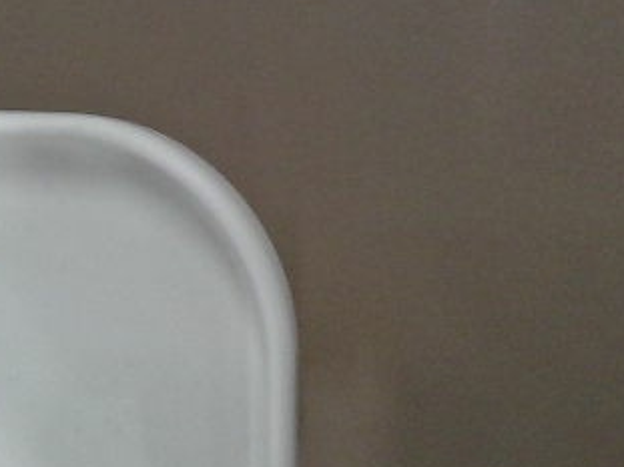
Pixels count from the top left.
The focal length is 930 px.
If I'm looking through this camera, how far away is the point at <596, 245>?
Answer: About 178mm.
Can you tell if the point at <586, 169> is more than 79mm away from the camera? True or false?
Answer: True.
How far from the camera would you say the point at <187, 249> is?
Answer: About 196mm.
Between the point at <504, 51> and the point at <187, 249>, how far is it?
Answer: About 75mm.
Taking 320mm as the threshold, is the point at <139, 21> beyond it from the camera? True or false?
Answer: False.
